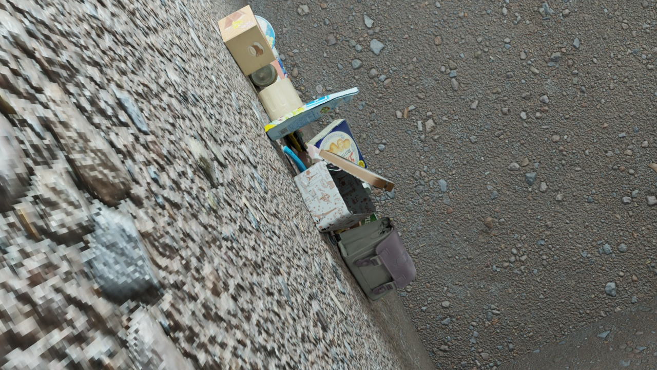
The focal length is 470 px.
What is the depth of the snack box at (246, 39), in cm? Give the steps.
Edges: (231, 13), (258, 69)
Real span across the view ≈ 13.0 cm
Span in the image = √((258 - 231)² + (69 - 13)²) = 62 px
Depth = focal length · real span / span in the image = 470 · 13.0 / 62 = 98.5 cm
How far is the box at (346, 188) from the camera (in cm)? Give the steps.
Edges: (296, 175), (372, 213)
Real span across the view ≈ 17.8 cm
Span in the image = √((372 - 296)² + (213 - 175)²) = 85 px
Depth = focal length · real span / span in the image = 470 · 17.8 / 85 = 98.4 cm
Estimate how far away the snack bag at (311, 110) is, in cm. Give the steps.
Edges: (267, 134), (357, 88)
Real span across the view ≈ 19.7 cm
Span in the image = √((357 - 267)² + (134 - 88)²) = 101 px
Depth = focal length · real span / span in the image = 470 · 19.7 / 101 = 91.7 cm
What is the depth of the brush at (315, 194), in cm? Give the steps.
Edges: (286, 146), (326, 231)
Real span across the view ≈ 21.2 cm
Span in the image = √((326 - 286)² + (231 - 146)²) = 94 px
Depth = focal length · real span / span in the image = 470 · 21.2 / 94 = 106.0 cm
